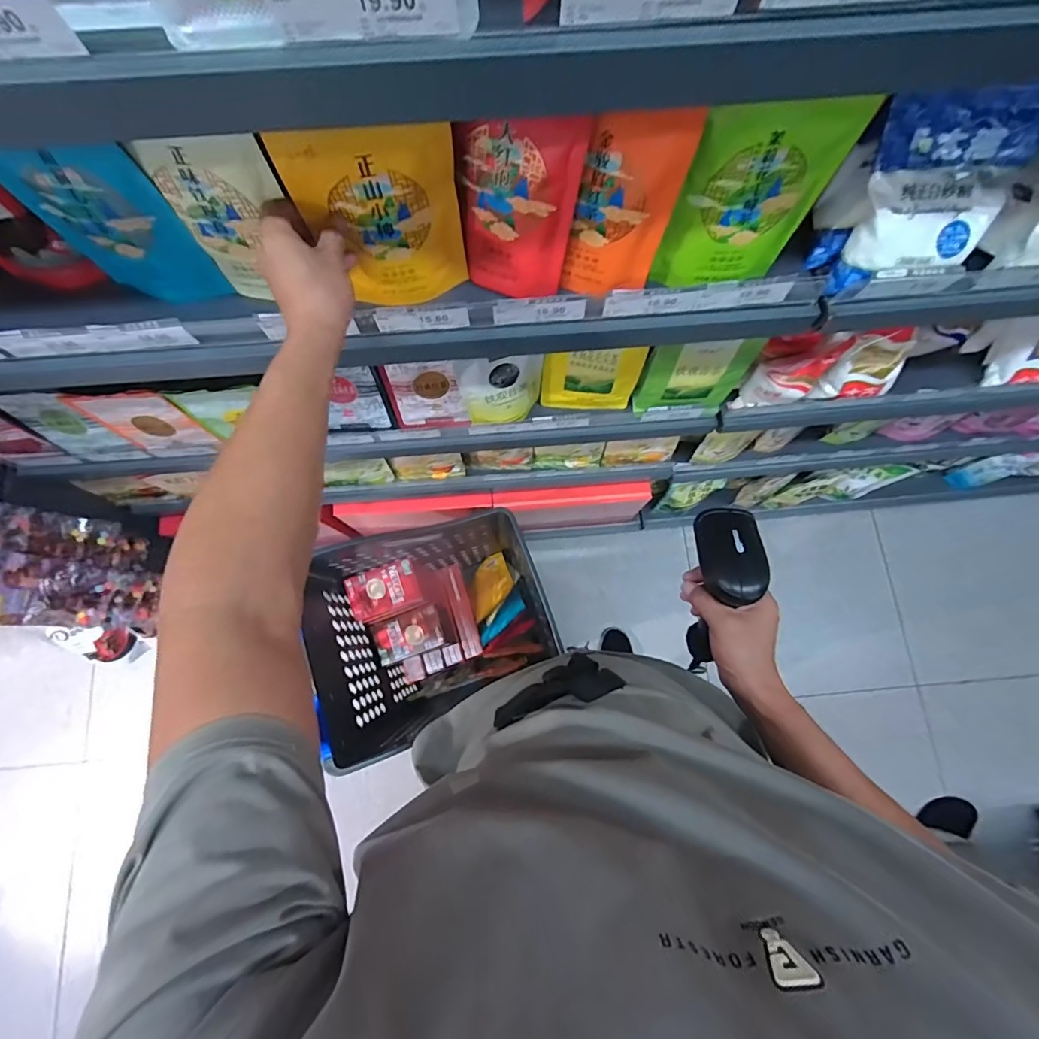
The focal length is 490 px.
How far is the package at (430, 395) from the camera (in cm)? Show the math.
Edge pixels: (381, 367), (468, 422)
Real span ≈ 16.2 cm
Span in the image = √((468 - 381)² + (422 - 367)²) = 103 px
Distance = focal length · real span / span in the image = 490 · 16.2 / 103 = 77.1 cm
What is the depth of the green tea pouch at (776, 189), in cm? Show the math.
Edge pixels: (649, 281), (883, 98)
Real span ≈ 28.0 cm
Span in the image = √((883 - 649)² + (281 - 98)²) = 297 px
Distance = focal length · real span / span in the image = 490 · 28.0 / 297 = 46.2 cm
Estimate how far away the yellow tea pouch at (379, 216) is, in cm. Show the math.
Edge pixels: (261, 139), (453, 139)
Real span ≈ 17.9 cm
Span in the image = 453 - 261 = 192 px
Distance = focal length · real span / span in the image = 490 · 17.9 / 192 = 45.7 cm
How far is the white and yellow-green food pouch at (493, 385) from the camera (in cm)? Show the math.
Edge pixels: (455, 379), (541, 379)
Real span ≈ 13.2 cm
Span in the image = 541 - 455 = 86 px
Distance = focal length · real span / span in the image = 490 · 13.2 / 86 = 75.2 cm
